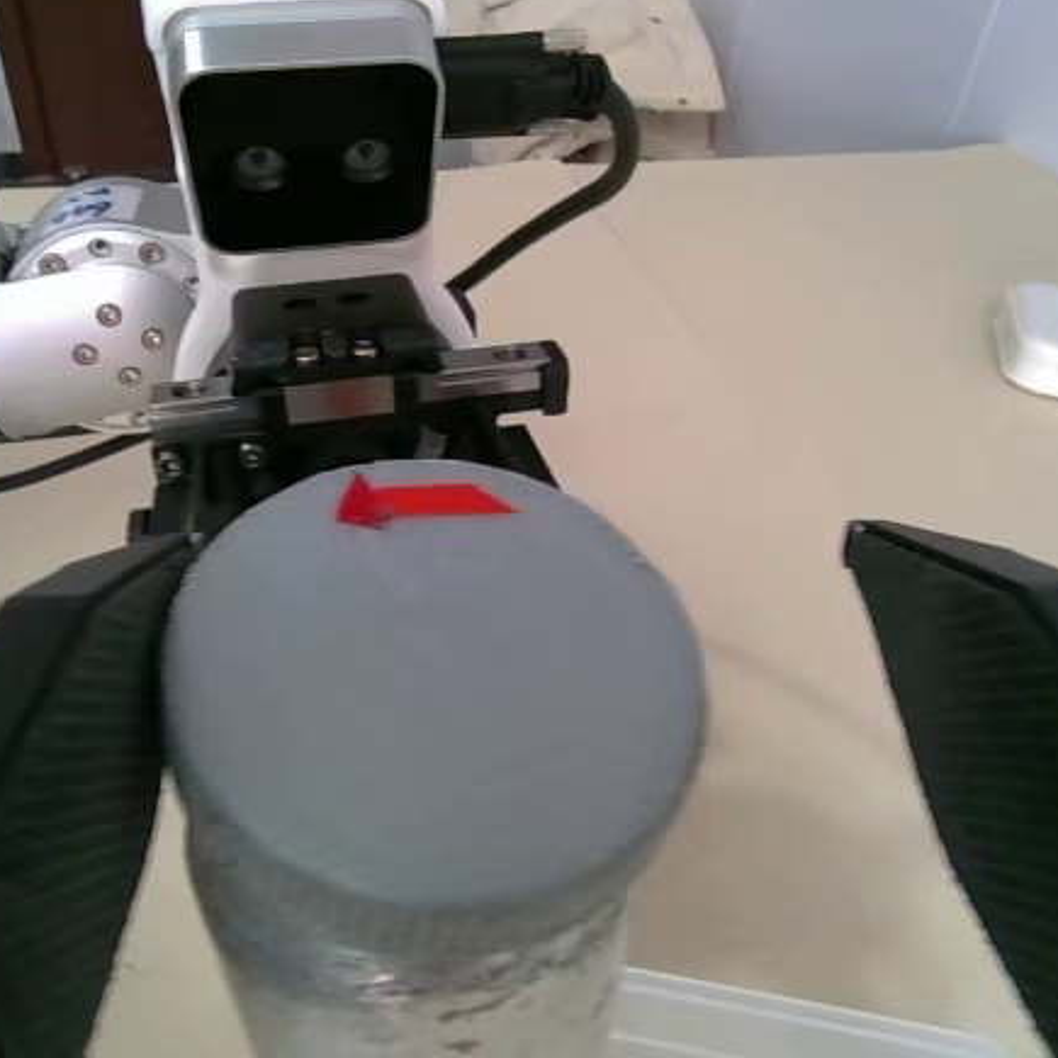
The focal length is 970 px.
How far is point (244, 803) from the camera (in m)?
0.075
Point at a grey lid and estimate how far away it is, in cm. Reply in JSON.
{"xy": [439, 645], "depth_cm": 8.7}
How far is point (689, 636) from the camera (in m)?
0.093
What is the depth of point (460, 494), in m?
0.104
